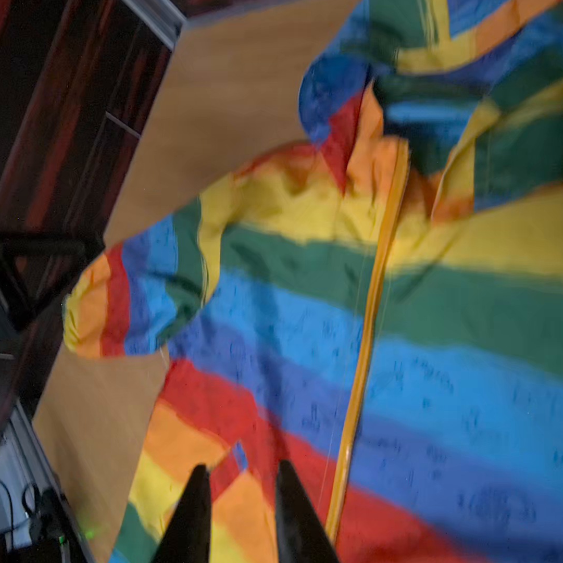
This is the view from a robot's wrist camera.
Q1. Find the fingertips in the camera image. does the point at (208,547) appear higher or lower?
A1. The point at (208,547) is lower in the camera image.

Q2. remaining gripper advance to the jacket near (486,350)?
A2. About 11.5 centimeters along the axis.

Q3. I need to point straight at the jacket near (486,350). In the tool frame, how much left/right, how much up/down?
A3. Move the gripper 15.7 centimeters to the right and 4.4 centimeters down.

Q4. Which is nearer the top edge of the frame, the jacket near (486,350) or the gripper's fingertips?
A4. The jacket near (486,350) is nearer the top of the frame than the gripper's fingertips.

